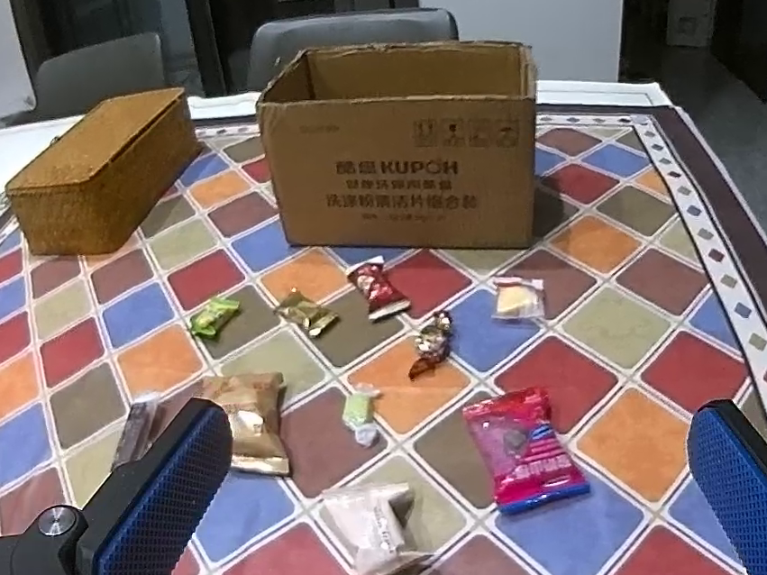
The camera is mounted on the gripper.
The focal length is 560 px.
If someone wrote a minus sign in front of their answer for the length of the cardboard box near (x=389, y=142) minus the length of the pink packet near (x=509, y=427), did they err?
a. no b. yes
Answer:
b
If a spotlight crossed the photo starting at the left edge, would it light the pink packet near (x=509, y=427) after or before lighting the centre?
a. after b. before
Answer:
a
